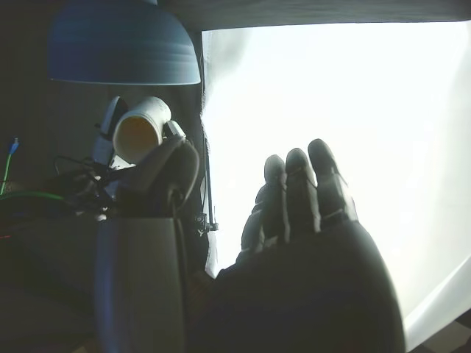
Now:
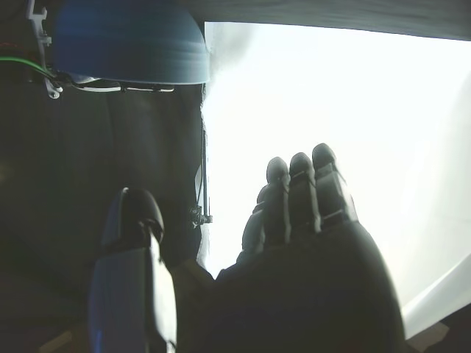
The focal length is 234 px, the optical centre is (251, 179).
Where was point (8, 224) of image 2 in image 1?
[18, 241]
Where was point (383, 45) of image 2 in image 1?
[375, 36]
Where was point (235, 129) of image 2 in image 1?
[235, 134]
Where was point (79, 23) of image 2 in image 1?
[67, 31]
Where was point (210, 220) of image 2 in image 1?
[215, 228]
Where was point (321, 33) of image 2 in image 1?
[313, 31]
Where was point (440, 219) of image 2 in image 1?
[451, 211]
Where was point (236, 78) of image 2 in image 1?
[233, 83]
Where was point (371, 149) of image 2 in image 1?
[372, 143]
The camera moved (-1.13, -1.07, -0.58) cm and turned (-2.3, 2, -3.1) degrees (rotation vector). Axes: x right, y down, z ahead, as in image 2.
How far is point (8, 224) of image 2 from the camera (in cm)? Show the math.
In image 1: (18, 241)
Lens distortion: too large to triangulate
Depth: about 55.1 cm
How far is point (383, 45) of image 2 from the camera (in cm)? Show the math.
In image 1: (375, 36)
Lens distortion: too large to triangulate
Depth: about 27.7 cm
